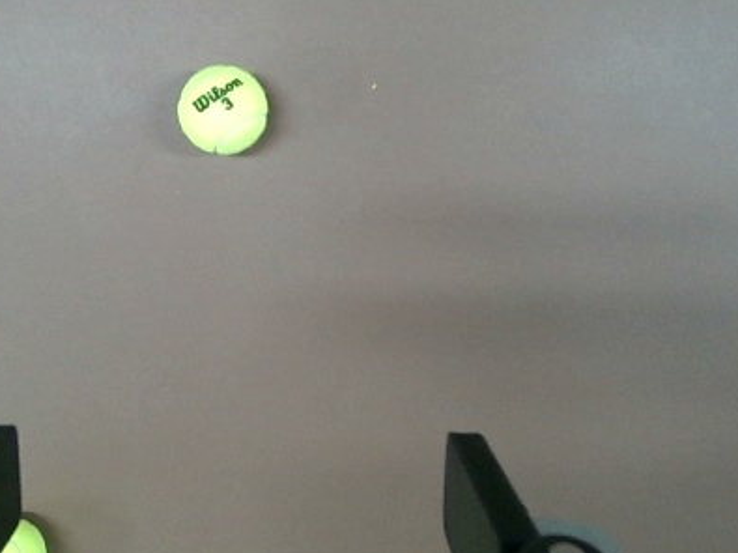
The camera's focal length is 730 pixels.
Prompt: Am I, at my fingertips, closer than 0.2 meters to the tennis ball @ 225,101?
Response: no

